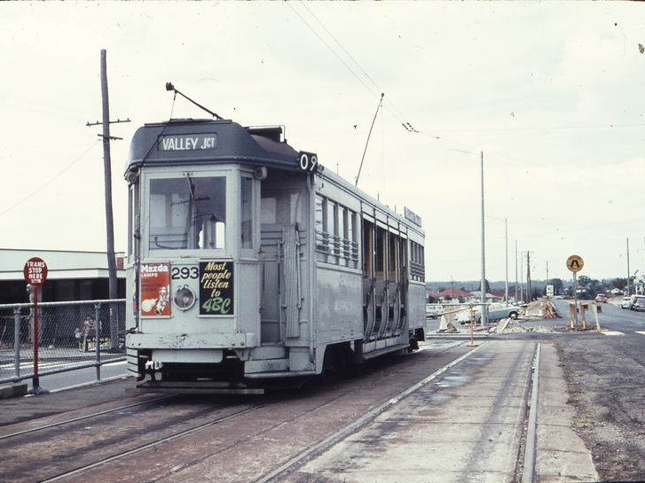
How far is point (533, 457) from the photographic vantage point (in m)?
6.83

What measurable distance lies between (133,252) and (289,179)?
2.51 m

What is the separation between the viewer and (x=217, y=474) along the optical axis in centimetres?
622

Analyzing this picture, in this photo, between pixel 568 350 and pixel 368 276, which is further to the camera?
pixel 568 350

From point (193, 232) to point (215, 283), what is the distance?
774mm

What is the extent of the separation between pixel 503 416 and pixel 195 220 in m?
4.77

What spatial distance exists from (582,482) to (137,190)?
23.5 feet

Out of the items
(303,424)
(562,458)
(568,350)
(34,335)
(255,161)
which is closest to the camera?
(562,458)

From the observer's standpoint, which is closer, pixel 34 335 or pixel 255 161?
pixel 255 161

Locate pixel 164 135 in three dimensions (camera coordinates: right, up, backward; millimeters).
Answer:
(-2196, 1481, -10582)

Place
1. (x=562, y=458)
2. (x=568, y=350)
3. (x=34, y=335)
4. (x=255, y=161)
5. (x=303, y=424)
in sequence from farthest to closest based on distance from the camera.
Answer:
1. (x=568, y=350)
2. (x=34, y=335)
3. (x=255, y=161)
4. (x=303, y=424)
5. (x=562, y=458)

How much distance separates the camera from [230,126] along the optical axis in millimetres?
10572

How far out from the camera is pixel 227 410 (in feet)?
32.8

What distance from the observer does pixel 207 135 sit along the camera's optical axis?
1055cm

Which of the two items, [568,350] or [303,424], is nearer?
[303,424]

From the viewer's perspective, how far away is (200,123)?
10624 mm

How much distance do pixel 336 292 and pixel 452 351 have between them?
35.2 feet

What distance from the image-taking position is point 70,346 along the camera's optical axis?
1353 centimetres

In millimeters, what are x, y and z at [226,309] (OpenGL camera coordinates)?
(-1282, -913, -10181)

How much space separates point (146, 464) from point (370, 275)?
8.65 metres

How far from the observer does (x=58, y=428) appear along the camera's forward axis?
8719mm

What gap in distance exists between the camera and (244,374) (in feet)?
33.9

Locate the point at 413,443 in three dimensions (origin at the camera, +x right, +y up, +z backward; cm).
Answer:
(90, -199, -751)
